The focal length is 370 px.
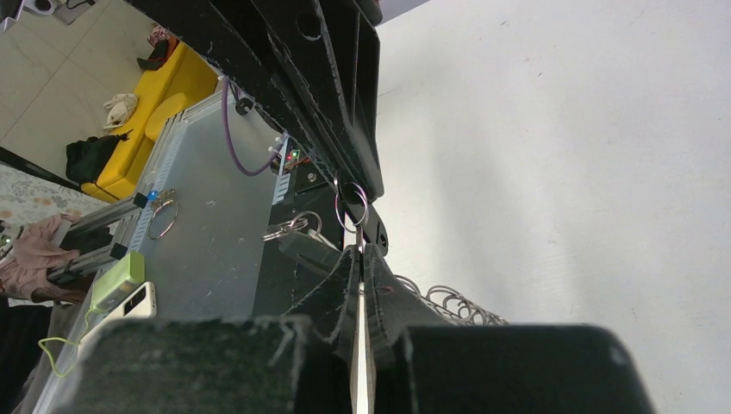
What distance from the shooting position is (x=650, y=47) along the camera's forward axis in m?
0.400

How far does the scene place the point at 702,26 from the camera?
0.383m

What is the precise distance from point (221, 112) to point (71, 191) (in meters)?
1.925

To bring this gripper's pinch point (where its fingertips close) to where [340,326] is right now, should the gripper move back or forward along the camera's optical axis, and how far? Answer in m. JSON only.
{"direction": "back", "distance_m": 0.078}

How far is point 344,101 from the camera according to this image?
0.146 metres

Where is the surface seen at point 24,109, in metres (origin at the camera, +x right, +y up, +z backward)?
(-1.965, 0.576, -2.122)

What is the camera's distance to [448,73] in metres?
0.537

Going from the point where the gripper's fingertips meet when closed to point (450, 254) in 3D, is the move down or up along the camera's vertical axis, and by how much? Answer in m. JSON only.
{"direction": "down", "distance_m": 0.028}

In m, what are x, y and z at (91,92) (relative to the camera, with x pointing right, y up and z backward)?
(-1.847, 0.790, -2.480)

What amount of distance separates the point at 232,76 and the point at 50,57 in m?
3.033

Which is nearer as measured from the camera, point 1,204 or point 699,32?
point 699,32

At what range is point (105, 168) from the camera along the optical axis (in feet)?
7.283

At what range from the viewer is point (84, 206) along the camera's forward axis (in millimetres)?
2208

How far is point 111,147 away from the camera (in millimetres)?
2308

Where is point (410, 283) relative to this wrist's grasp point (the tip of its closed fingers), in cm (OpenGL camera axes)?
(4.9, -6.0, -24.5)

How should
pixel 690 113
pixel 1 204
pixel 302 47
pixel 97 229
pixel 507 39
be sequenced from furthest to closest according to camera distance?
pixel 1 204
pixel 97 229
pixel 507 39
pixel 690 113
pixel 302 47

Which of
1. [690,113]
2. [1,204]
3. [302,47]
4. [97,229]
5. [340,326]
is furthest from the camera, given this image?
[1,204]

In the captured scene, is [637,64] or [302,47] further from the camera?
[637,64]

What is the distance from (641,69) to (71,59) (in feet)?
10.236

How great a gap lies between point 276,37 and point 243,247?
0.477 m

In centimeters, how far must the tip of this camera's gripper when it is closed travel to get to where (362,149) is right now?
4.7

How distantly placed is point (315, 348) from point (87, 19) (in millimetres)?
3458

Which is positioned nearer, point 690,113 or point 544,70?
point 690,113

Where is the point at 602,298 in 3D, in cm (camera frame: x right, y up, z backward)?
(19.3, -7.3, -30.2)

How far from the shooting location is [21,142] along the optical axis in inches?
81.80

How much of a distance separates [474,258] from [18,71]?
2.888 metres

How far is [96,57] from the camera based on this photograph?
2560 millimetres
